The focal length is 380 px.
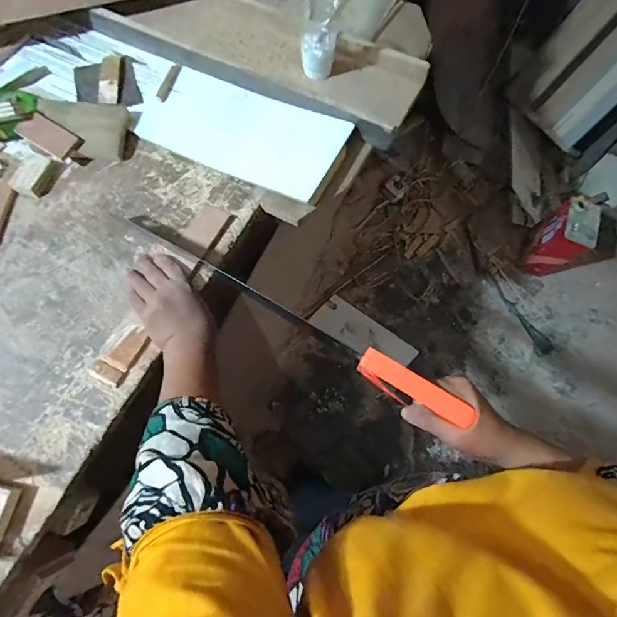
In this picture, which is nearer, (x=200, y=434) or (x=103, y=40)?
(x=200, y=434)

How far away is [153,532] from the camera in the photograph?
0.855 ft

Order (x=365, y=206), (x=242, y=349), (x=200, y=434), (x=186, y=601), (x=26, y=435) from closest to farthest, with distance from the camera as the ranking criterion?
(x=186, y=601)
(x=200, y=434)
(x=26, y=435)
(x=242, y=349)
(x=365, y=206)

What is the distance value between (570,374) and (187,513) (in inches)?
56.81

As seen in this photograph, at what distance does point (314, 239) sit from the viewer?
4.567ft

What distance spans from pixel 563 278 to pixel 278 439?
118.2 centimetres

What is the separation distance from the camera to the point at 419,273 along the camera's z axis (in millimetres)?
1436

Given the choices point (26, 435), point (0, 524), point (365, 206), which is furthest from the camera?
point (365, 206)

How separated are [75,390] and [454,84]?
157.6 cm

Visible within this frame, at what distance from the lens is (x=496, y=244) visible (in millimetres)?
1460

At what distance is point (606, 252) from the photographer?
4.816ft

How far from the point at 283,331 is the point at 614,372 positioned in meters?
1.167

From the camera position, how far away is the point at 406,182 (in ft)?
4.984

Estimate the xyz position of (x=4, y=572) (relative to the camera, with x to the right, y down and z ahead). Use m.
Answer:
(-0.316, 0.273, 0.396)

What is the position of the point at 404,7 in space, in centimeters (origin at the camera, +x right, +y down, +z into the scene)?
(17.5, -54.6, 69.3)

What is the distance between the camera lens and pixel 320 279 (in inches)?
54.83

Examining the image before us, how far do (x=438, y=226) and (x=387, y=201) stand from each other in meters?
0.225

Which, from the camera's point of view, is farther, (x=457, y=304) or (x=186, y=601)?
(x=457, y=304)

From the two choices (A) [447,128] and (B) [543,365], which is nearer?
(B) [543,365]

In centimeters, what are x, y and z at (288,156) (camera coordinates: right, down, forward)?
(-3.8, -28.6, 71.8)

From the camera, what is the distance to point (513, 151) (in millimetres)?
1515

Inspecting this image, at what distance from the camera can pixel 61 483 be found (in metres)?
0.428

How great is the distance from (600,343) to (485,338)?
39.8 cm
